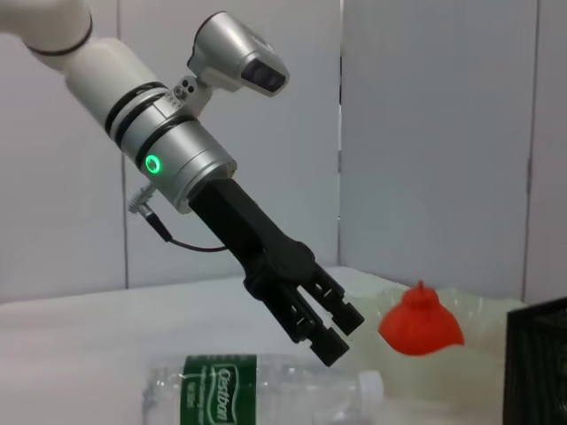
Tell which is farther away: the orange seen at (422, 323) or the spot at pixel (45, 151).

Looks like the spot at pixel (45, 151).

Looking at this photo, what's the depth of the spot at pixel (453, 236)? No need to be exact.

It's 82 centimetres away.

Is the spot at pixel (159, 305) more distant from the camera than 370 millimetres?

yep

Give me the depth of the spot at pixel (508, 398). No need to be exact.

Looks like 35 centimetres.

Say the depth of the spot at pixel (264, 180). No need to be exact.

It's 98 centimetres away.

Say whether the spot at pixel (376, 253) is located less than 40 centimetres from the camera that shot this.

nope

